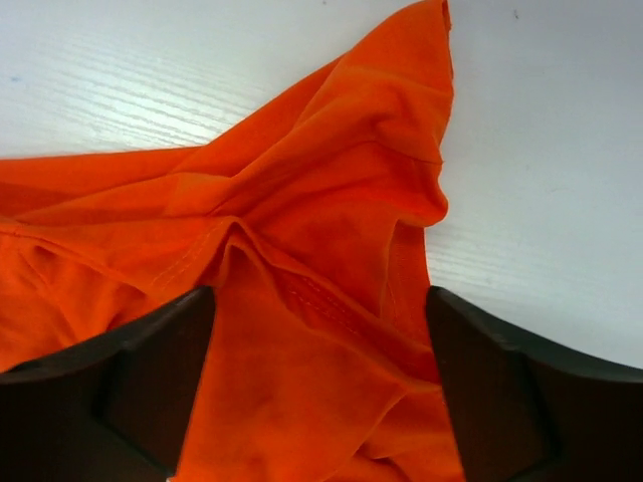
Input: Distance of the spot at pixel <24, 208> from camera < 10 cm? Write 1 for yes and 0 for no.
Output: 0
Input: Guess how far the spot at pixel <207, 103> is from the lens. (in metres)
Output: approx. 0.198 m
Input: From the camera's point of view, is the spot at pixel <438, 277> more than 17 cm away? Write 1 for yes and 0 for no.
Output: 1
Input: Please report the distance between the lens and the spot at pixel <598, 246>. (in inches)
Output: approx. 8.4 in
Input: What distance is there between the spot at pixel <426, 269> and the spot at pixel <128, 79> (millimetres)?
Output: approx. 177 mm
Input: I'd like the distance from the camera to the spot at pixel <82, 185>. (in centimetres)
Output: approx. 19.1 cm
